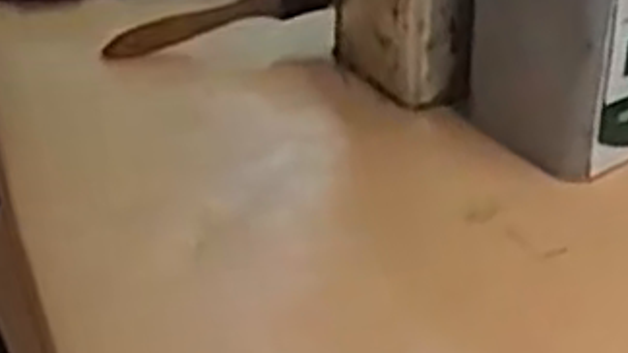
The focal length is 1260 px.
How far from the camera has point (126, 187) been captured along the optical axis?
77.1 cm

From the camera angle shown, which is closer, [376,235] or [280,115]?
[376,235]

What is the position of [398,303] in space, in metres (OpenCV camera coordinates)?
(0.044, 0.066, 0.655)

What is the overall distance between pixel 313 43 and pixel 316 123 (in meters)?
0.096

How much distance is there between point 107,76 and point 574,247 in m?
0.341

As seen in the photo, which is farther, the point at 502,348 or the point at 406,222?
the point at 406,222

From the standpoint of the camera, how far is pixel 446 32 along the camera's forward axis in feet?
2.577

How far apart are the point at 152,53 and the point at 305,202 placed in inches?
8.03

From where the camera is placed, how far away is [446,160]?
0.776m

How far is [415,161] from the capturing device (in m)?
0.772

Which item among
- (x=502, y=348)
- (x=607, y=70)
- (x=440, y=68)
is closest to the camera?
(x=502, y=348)

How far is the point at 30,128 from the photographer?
0.821 m

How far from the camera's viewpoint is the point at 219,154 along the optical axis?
30.86 inches

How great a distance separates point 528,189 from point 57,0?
1.308 ft

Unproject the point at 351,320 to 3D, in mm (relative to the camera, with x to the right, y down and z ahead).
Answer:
(19, 73, 643)

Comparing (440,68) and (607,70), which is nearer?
(607,70)

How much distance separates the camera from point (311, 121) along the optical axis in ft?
2.635

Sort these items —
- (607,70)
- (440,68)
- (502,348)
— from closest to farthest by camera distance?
(502,348)
(607,70)
(440,68)

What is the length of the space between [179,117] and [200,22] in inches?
3.50

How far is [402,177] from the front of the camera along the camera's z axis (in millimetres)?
751

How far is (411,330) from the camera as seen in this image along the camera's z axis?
0.643 metres

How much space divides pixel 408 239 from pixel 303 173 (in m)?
0.087

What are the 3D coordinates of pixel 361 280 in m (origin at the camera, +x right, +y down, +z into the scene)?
(0.025, 0.055, 0.669)
